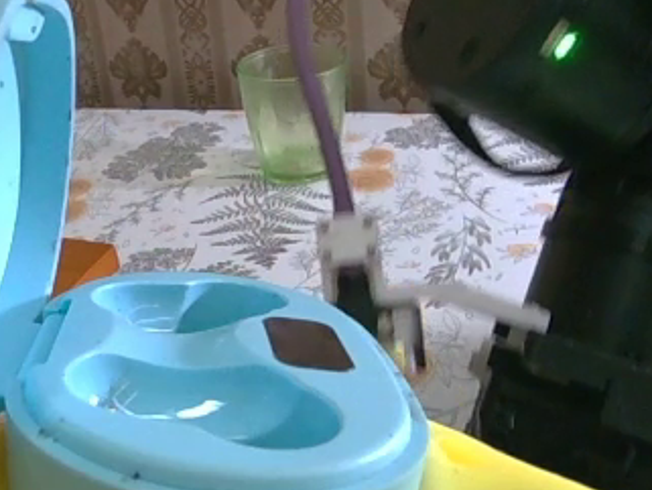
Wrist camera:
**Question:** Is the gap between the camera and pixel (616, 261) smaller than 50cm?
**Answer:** Yes.

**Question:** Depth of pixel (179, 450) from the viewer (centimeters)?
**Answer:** 6.1cm.

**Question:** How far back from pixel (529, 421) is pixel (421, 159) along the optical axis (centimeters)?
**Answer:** 39.3cm.

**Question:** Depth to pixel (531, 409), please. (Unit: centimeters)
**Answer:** 24.8cm.

